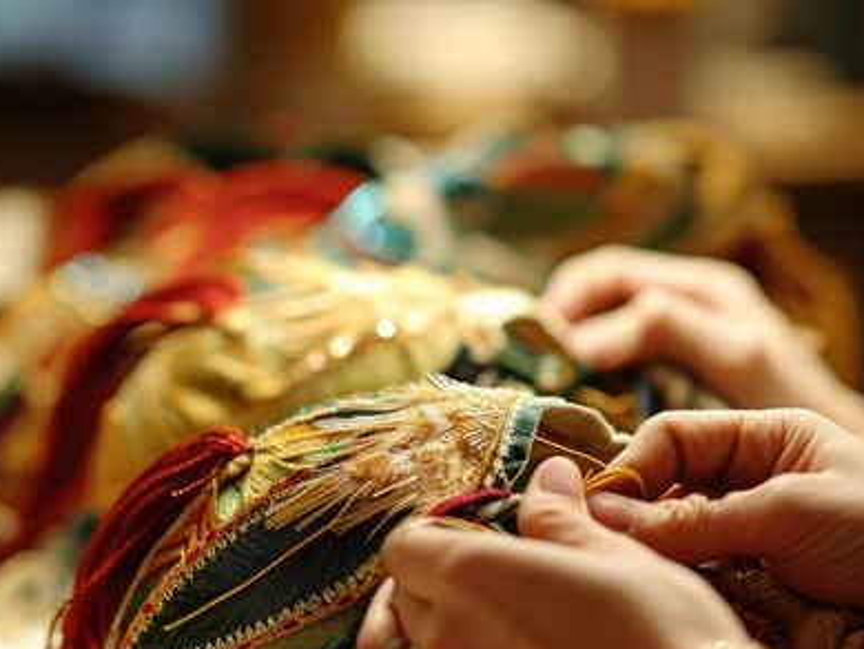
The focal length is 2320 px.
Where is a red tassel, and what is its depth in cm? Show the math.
Pixel: (100, 386)
Endpoints: (21, 541), (209, 275)
Size in the image = √((209 - 21)² + (541 - 275)²) = 326 px
True size ≈ 11.3 cm
Depth = focal length · true size / size in the image = 2320 · 11.3 / 326 = 80.4 cm
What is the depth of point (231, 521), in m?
0.595
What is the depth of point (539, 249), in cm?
88.5
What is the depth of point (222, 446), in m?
0.620
